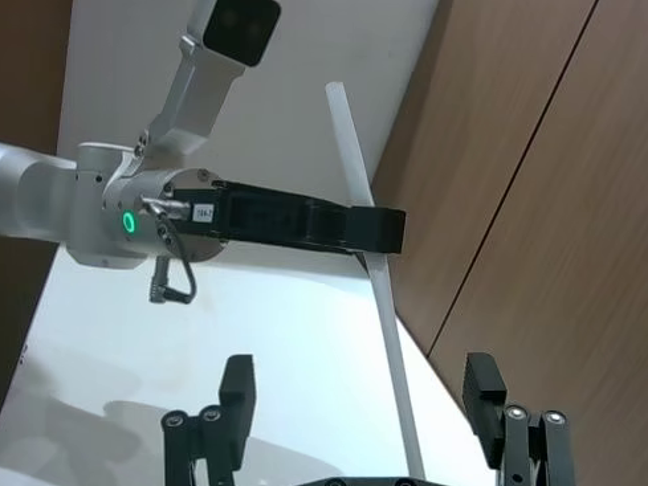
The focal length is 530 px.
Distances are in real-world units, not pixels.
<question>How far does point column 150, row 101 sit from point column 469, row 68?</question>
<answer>46.9 cm</answer>
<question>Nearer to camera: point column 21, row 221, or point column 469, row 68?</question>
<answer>Point column 21, row 221</answer>
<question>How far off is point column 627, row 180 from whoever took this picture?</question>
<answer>48.6 cm</answer>
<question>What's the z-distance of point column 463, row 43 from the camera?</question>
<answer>75.4 cm</answer>
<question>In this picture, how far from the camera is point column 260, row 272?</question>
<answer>80.5 cm</answer>
